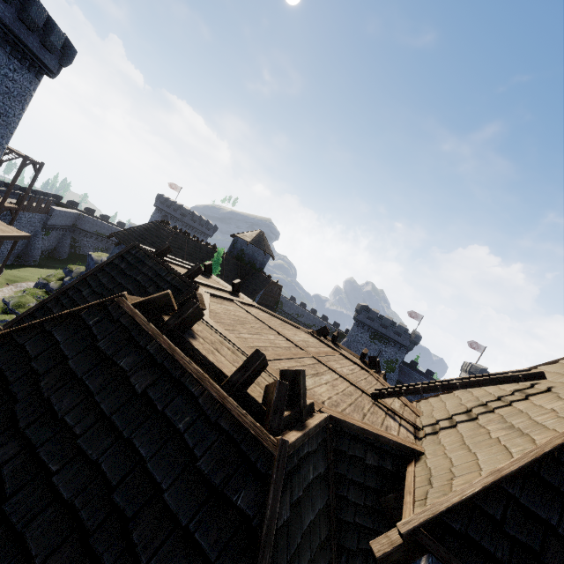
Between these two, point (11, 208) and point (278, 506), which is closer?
point (278, 506)

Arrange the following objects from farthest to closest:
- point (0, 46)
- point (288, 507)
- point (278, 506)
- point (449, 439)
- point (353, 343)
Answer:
point (353, 343)
point (0, 46)
point (449, 439)
point (288, 507)
point (278, 506)

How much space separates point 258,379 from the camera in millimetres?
3828

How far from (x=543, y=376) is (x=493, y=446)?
90.6 inches

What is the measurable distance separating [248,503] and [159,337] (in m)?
1.97

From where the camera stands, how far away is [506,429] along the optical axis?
3.93 m

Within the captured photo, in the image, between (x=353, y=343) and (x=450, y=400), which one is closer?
(x=450, y=400)

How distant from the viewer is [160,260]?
7.97 meters

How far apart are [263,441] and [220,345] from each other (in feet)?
6.52

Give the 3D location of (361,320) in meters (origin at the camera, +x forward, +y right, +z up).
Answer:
(51.53, 14.57, -7.01)

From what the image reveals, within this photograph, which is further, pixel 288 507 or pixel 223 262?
pixel 223 262

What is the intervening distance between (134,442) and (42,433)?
39.1 inches

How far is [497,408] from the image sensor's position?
494 centimetres

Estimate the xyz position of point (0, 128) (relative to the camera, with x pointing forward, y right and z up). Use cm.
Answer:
(2231, -2228, 1217)

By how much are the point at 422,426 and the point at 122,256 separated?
347 inches

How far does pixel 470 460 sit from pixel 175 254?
2538 cm

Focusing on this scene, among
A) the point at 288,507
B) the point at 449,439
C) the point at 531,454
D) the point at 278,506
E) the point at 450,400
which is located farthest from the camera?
the point at 450,400

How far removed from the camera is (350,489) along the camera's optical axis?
12.3 ft

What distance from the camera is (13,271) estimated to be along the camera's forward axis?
3506cm

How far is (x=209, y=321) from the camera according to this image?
16.3ft

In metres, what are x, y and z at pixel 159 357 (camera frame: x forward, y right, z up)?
(3.22, -1.40, -0.86)

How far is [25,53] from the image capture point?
68.5ft

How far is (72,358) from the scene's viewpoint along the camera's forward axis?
3.32 metres
